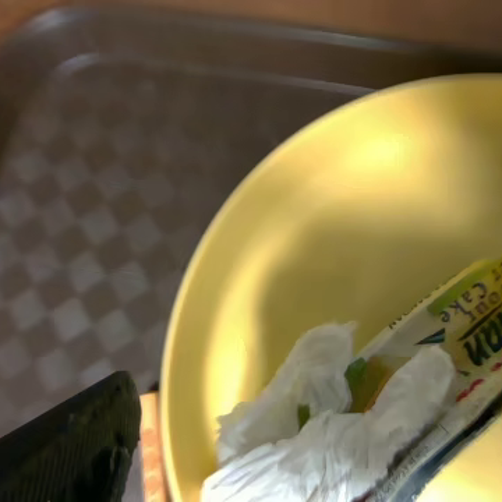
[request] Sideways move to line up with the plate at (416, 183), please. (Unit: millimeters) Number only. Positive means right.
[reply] +32
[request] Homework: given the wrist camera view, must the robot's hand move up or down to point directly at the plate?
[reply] up
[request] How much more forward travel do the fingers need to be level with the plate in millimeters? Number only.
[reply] 75
